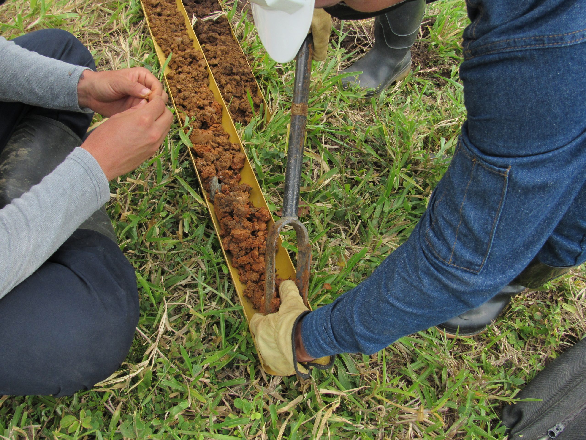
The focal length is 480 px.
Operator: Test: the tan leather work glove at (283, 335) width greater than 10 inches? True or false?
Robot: False.
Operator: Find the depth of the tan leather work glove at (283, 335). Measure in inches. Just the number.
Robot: 27.9
